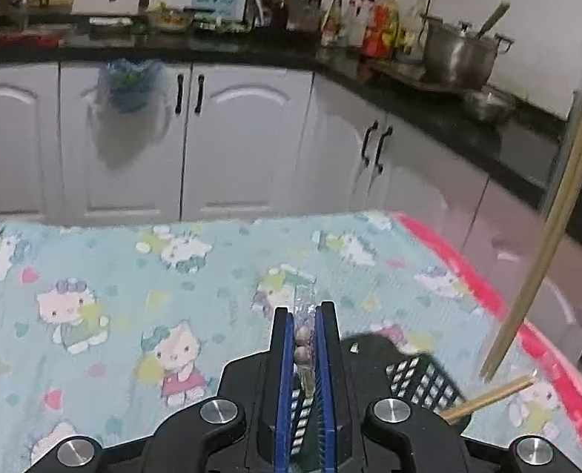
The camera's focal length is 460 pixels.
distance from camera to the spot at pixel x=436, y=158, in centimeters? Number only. 97.0
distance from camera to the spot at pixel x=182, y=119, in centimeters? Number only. 138.9
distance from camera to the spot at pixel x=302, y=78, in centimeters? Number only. 145.8
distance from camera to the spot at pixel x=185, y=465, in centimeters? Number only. 6.8
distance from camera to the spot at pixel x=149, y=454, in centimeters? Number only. 7.0
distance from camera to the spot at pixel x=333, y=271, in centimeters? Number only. 68.5
